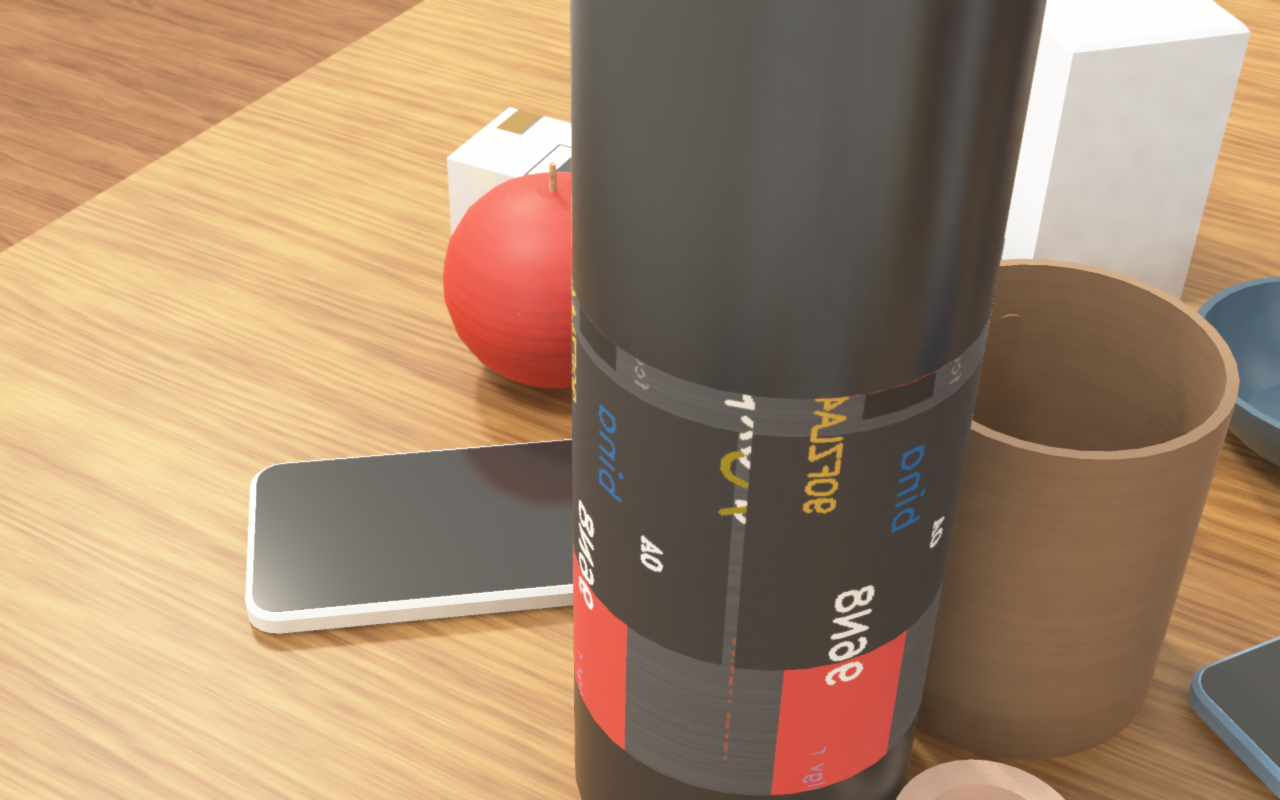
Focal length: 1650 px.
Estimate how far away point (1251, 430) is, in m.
0.518
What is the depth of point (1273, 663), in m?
0.462
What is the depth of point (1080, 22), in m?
0.550
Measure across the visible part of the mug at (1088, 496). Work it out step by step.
True size ≈ 13.1 cm
Edge pixels: (1041, 759), (1128, 276)
Apparent size = √((1128 - 1041)² + (759 - 276)²) = 491 px
